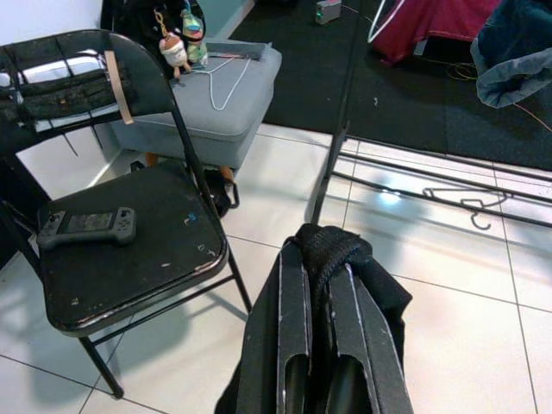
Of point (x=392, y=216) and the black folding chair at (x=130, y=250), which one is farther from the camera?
point (x=392, y=216)
